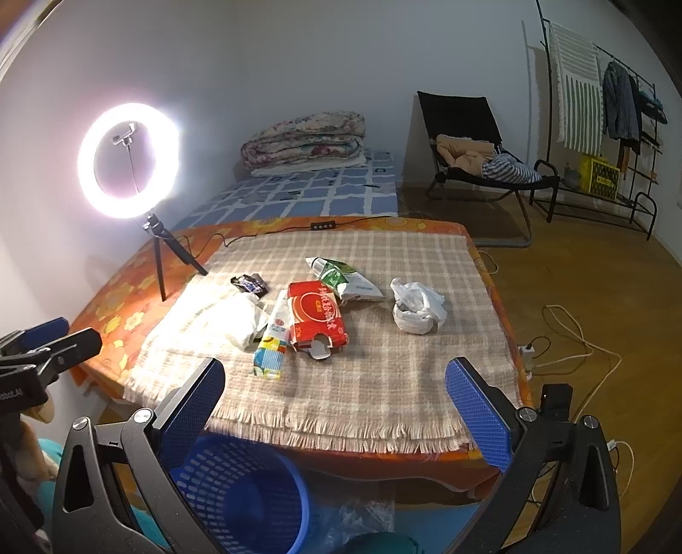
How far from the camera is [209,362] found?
0.317 ft

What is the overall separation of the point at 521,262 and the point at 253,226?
1.141 metres

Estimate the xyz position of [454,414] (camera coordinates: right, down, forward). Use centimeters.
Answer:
(15.5, 17.0, 28.6)

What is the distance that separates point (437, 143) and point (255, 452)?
1574 mm

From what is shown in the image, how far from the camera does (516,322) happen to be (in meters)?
0.739

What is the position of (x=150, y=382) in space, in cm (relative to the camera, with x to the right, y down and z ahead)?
(-32.6, 17.5, 35.5)

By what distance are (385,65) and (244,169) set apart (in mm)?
1244

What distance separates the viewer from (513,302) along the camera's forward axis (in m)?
0.814

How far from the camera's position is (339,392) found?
0.334m

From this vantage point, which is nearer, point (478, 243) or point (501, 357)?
point (501, 357)

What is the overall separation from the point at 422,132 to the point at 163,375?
77.84 inches

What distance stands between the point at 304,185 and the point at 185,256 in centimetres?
77.4

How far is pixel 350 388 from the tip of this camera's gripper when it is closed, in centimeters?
23.4

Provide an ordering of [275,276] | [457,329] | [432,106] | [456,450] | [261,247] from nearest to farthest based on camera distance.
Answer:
[456,450], [457,329], [275,276], [261,247], [432,106]

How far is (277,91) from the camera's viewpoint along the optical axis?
1526 mm

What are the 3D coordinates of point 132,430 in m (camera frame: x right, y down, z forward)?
(-0.063, 0.046, 0.053)

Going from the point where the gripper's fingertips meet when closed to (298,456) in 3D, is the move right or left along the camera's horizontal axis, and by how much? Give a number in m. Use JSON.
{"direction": "left", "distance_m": 0.052}

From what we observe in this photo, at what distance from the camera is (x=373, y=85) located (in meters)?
1.436

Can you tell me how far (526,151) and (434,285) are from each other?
6.361 feet

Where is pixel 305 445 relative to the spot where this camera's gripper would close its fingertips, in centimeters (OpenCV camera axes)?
(-3.9, 16.3, 14.9)

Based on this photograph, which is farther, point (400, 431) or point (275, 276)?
point (275, 276)

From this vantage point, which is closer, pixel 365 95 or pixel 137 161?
pixel 137 161

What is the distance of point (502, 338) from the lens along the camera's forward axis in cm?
35.0

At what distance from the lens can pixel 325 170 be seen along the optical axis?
4.503 feet

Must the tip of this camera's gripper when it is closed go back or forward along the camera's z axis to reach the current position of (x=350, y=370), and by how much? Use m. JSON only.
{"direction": "forward", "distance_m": 0.226}

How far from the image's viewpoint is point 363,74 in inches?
55.05

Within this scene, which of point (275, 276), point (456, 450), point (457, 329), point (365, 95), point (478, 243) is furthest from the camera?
point (365, 95)
